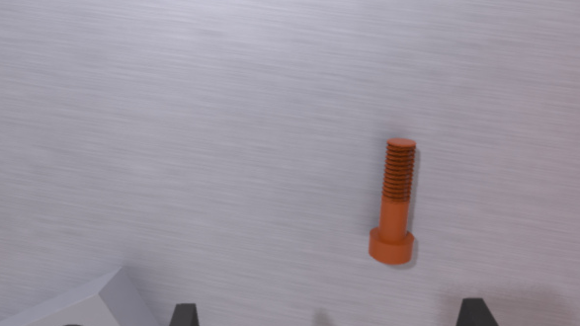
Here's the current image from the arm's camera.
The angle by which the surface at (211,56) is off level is 0°.
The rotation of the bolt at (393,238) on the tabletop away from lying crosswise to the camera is 88°.
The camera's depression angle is 72°.
